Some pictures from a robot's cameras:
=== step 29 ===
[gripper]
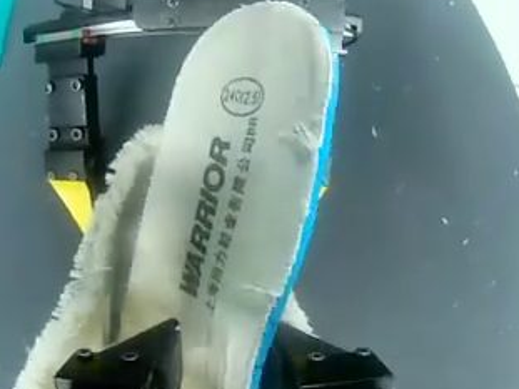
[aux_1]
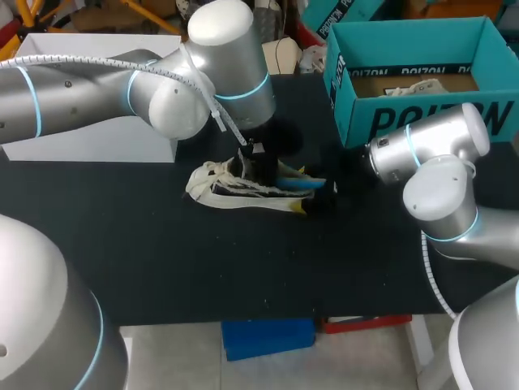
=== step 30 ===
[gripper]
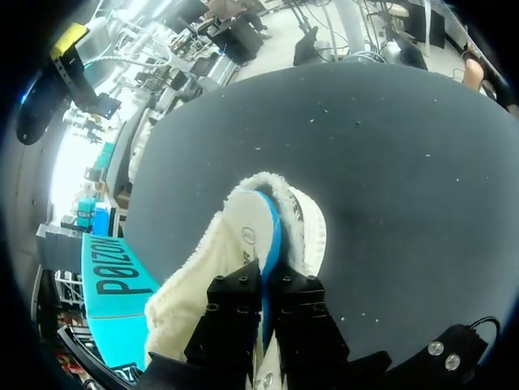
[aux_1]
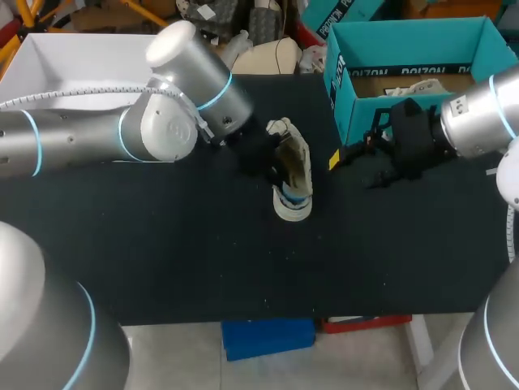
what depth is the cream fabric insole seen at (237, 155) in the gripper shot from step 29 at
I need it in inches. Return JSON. {"estimate_in": 4}
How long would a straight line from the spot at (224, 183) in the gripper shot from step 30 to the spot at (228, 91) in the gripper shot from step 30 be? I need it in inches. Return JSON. {"estimate_in": 7}
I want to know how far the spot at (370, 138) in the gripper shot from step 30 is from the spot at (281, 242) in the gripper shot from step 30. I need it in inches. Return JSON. {"estimate_in": 5}
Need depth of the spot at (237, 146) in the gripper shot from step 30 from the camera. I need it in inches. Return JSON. {"estimate_in": 8}
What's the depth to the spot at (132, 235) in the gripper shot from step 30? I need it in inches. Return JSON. {"estimate_in": 14}
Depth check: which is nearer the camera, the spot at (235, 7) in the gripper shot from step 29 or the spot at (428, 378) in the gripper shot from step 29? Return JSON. {"estimate": "spot at (235, 7) in the gripper shot from step 29"}
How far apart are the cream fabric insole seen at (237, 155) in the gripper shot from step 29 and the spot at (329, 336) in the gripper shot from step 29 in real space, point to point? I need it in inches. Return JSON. {"estimate_in": 4}
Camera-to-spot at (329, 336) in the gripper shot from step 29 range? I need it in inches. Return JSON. {"estimate_in": 6}
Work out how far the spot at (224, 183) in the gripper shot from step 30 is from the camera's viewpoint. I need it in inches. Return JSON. {"estimate_in": 8}
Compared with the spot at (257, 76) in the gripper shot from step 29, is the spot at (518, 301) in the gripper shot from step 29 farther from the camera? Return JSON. {"estimate": true}
